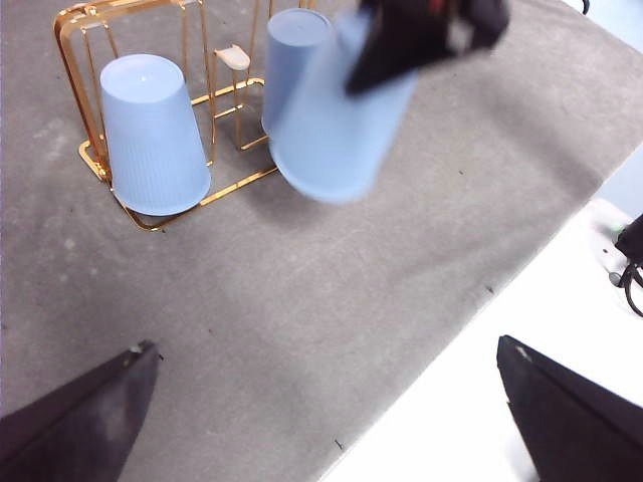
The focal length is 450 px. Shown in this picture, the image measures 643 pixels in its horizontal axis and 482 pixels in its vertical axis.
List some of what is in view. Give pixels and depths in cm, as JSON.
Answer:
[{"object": "bare white-tipped prong", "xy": [233, 56], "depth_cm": 36.5}]

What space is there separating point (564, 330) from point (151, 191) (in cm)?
41.4

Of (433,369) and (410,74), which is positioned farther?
(433,369)

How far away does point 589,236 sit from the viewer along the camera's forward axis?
21.38 inches

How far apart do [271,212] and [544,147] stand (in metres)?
0.391

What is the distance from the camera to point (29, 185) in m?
0.431

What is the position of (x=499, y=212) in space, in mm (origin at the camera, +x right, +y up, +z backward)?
(200, 34, -536)

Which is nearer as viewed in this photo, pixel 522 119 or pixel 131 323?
pixel 131 323

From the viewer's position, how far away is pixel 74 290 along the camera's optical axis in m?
0.387

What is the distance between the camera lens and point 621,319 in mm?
485

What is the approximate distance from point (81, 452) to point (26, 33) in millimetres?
613

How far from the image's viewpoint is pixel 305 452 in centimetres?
35.6

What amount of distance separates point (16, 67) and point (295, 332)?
430 mm

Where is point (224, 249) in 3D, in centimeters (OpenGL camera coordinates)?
(-10.0, -0.8, -43.7)

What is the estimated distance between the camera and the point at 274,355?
391 mm

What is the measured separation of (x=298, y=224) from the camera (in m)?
0.470

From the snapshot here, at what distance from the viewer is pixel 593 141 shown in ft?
2.120

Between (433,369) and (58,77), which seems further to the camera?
(58,77)
